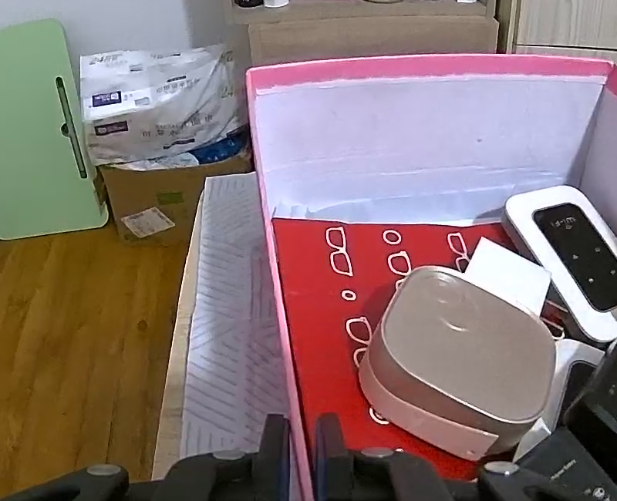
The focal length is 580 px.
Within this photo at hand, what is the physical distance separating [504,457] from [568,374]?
0.056m

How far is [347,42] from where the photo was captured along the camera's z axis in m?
0.961

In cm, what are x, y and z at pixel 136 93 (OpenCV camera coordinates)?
(-33.8, -31.5, 109.0)

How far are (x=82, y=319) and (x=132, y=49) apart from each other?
2.073 ft

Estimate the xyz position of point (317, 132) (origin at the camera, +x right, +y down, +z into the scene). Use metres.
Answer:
(0.005, -0.060, 0.291)

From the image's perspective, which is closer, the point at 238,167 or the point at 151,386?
the point at 151,386

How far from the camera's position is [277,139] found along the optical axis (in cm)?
29.0

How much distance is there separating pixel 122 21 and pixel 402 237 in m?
1.151

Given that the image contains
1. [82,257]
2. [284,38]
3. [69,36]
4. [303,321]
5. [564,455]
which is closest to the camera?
[564,455]

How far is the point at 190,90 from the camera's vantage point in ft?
3.674

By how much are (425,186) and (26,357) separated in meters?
1.114

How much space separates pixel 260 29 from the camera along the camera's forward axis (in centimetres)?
93.6

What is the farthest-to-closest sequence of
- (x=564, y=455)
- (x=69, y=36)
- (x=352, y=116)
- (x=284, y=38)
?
(x=69, y=36) > (x=284, y=38) > (x=352, y=116) > (x=564, y=455)

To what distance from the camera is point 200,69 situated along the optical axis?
44.18 inches

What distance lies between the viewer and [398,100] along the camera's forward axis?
0.285 m

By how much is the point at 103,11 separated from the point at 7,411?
0.901 metres

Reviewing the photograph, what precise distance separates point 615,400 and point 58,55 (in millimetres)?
1301

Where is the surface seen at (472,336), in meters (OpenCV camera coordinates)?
(0.064, 0.033, 0.219)

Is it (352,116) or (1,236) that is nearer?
(352,116)

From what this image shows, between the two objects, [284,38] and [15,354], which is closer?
[284,38]

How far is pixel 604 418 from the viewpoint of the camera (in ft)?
0.618

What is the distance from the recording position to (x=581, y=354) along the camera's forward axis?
0.797ft

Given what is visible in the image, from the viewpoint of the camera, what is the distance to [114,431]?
1.016 metres
